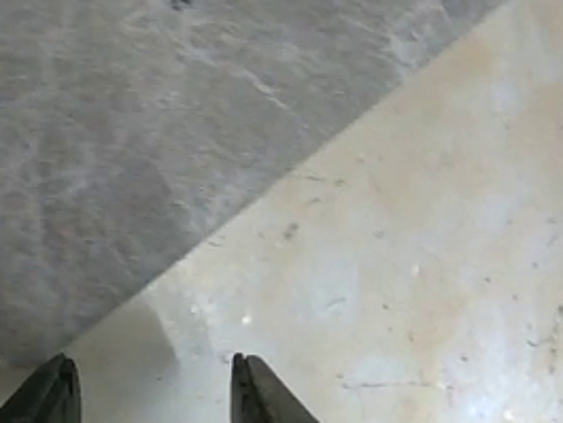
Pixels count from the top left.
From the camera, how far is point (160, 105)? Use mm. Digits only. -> 114
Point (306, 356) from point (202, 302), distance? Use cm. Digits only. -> 2.9
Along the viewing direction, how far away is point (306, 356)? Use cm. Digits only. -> 17.7
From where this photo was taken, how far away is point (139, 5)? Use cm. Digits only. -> 11.1
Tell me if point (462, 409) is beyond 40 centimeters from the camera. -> no
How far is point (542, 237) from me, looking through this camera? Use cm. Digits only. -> 21.1
